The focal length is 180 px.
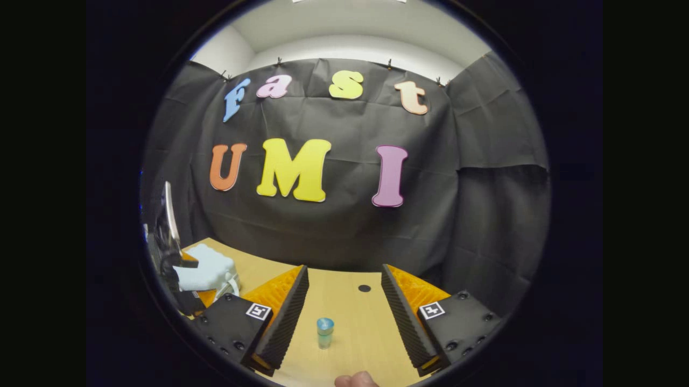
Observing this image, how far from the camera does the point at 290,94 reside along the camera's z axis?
2.352 feet

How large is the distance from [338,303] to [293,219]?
44.4cm

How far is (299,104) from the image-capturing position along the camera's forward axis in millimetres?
725

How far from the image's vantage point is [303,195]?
0.731 meters

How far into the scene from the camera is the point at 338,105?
73.0 cm

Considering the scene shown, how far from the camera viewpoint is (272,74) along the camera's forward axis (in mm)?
704

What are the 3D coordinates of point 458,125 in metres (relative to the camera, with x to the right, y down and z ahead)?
(0.666, -0.475, 0.761)

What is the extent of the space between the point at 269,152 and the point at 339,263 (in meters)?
0.680

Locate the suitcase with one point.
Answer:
(207, 271)

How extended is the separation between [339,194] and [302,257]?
0.387 metres

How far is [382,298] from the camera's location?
52.1 centimetres

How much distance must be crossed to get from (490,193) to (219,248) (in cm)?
142.7

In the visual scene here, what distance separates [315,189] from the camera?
2.396ft

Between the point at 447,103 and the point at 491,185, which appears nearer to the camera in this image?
the point at 491,185

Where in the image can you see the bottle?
[324, 332]

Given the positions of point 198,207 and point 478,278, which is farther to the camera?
point 198,207

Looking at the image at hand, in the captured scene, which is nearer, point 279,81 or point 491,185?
point 491,185

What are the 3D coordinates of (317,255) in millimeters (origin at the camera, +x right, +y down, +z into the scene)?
(-132, 312, 749)

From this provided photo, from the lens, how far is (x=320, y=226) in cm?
73.1
